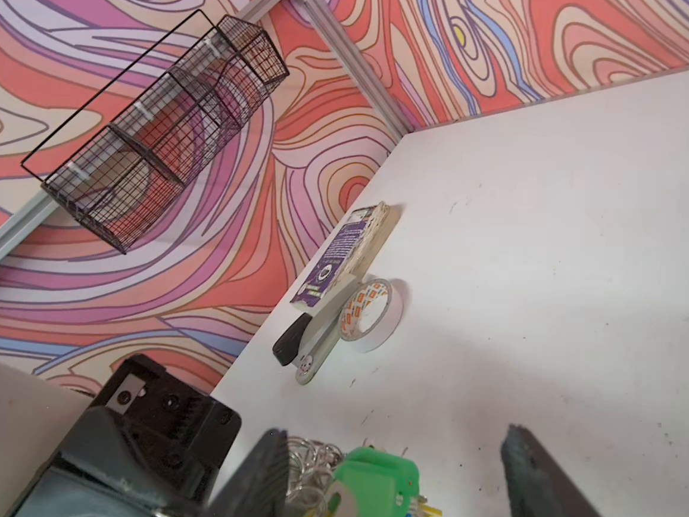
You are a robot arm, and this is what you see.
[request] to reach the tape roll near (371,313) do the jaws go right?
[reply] no
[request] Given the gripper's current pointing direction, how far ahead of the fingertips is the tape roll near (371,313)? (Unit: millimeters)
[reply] 351 mm
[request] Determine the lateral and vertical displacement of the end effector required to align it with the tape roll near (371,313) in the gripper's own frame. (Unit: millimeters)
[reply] 19 mm left and 247 mm down
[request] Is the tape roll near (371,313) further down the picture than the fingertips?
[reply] no
